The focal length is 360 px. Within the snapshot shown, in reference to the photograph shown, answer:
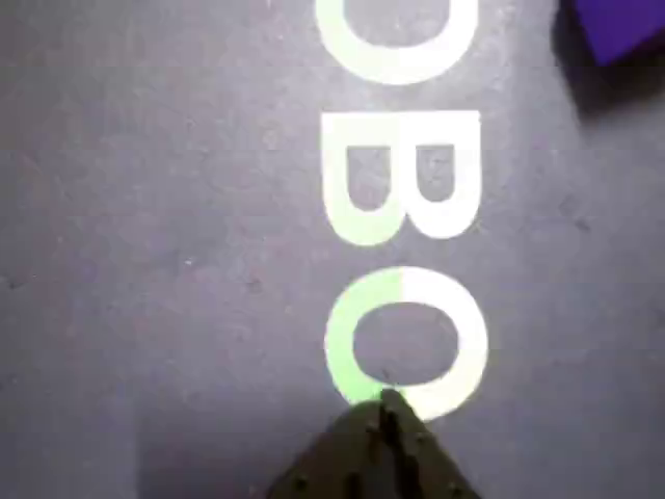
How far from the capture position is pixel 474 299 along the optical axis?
0.097 metres

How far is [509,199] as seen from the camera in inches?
3.83

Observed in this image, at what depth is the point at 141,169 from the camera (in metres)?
0.095

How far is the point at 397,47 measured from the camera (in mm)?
96

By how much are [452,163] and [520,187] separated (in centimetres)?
1.9

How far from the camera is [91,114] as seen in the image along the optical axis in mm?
94

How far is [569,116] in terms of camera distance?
9.7 centimetres

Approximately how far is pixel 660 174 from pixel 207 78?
125mm

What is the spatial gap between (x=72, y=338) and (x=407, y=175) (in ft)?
0.322

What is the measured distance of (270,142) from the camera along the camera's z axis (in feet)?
0.313

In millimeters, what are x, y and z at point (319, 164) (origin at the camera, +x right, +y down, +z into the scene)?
(-3, -24, 96)

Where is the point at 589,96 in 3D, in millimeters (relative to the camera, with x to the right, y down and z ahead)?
(70, -43, 97)

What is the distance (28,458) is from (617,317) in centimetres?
16.4

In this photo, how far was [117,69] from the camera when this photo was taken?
0.309 ft

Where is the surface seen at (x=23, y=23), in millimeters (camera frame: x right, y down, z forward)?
(-83, -62, 94)

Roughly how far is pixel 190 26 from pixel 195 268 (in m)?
0.063

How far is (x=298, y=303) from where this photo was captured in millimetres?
96

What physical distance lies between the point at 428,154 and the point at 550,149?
33 millimetres
